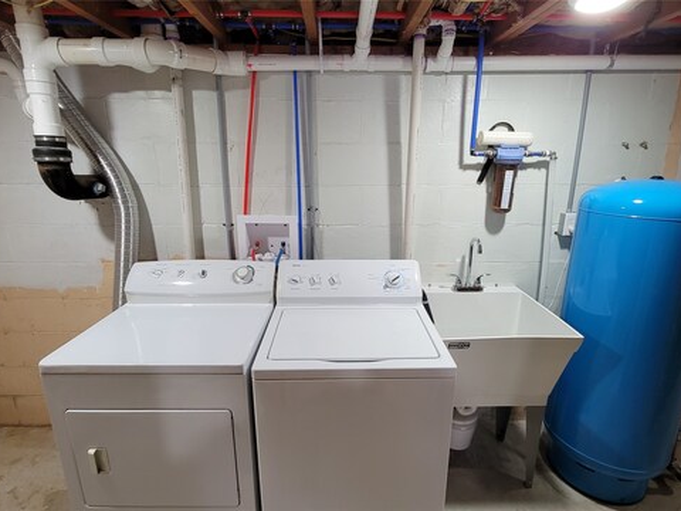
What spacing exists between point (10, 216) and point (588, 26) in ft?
9.98

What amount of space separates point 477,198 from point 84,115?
6.60 ft

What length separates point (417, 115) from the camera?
170 cm

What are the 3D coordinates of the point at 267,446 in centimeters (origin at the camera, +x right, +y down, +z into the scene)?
(-23, 62, 116)

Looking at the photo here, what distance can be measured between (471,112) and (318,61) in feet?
2.61

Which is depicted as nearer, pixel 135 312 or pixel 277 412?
pixel 277 412

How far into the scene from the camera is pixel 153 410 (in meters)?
1.15

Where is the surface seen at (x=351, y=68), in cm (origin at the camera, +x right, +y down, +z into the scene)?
(5, -89, 171)

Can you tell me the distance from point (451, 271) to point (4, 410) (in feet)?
9.05

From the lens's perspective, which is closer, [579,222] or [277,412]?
[277,412]

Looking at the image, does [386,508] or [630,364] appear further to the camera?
[630,364]

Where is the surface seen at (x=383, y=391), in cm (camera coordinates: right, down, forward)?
(14, 42, 111)

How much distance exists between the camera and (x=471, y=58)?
169cm

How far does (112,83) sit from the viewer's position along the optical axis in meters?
1.78

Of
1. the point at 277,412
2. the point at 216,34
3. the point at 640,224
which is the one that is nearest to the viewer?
the point at 277,412

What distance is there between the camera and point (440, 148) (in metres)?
1.84

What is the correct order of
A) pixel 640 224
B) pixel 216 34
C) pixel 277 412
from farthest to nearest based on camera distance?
pixel 216 34
pixel 640 224
pixel 277 412

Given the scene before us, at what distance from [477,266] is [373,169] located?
2.59 feet

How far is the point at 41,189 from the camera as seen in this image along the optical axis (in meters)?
1.89

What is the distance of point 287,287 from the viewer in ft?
5.33

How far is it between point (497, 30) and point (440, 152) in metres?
0.58

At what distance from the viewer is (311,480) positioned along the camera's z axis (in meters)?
1.19

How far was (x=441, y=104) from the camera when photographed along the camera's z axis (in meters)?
1.79
